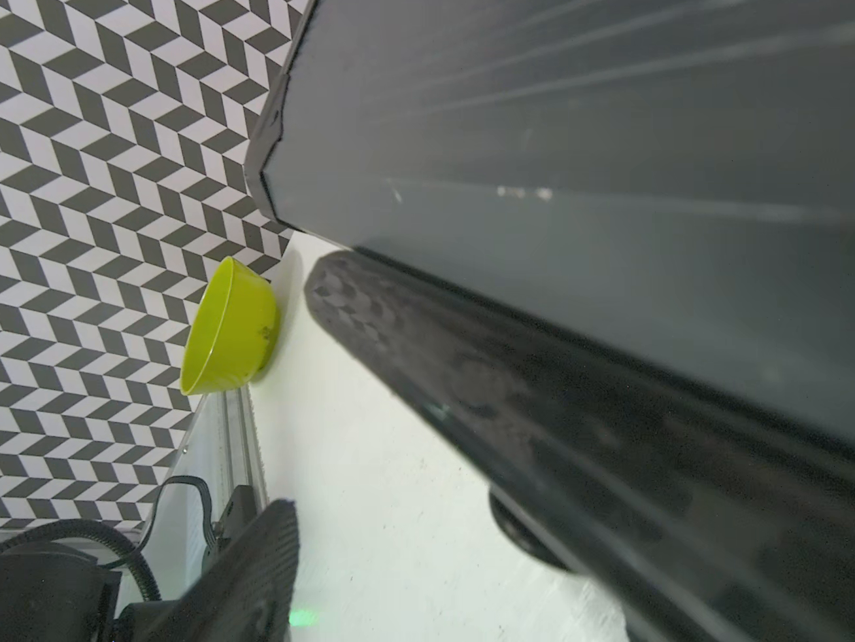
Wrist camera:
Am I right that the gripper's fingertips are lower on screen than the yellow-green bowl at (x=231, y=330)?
Yes.

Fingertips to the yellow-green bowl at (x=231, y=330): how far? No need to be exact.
Roughly 29 centimeters.

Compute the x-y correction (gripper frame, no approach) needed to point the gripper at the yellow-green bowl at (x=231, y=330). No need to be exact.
Left by 15 centimeters; down by 11 centimeters.

